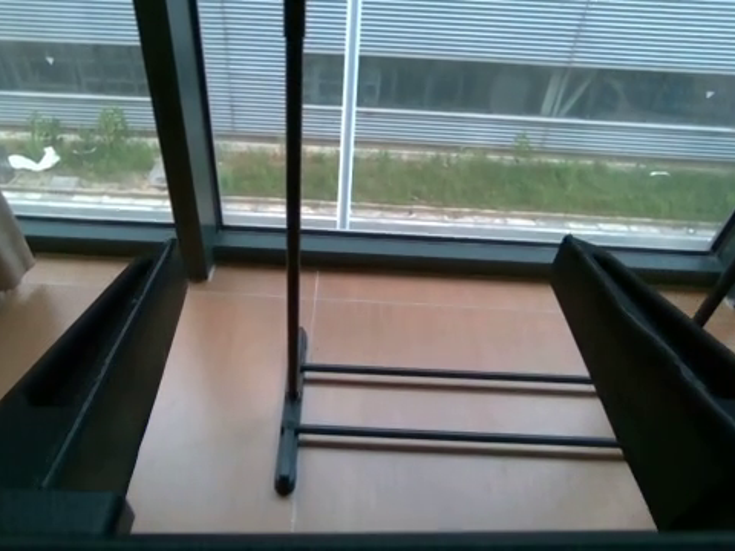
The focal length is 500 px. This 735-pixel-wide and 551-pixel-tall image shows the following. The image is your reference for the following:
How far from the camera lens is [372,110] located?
1.119 metres

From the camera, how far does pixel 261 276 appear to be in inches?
46.43

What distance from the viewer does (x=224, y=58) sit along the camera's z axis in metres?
1.029

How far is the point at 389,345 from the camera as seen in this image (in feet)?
3.438

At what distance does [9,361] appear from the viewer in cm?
92.9

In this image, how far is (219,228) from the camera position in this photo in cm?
122.4

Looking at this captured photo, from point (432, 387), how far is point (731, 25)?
90.5 cm

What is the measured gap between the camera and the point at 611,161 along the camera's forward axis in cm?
122.0

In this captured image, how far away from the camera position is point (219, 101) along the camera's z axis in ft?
3.567

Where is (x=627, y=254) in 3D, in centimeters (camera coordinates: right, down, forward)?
(66.6, -5.3, 132.5)

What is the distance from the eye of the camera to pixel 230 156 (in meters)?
1.167

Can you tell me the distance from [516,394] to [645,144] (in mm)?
665

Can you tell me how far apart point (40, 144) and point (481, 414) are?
1.162m

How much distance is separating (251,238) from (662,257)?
1.034 metres

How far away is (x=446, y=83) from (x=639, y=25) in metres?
0.377

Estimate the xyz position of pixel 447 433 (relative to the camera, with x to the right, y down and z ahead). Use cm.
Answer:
(13.9, 27.9, 88.5)

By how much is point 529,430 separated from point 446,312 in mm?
315

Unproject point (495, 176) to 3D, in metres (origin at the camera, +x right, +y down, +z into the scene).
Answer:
(0.308, -0.241, 1.239)
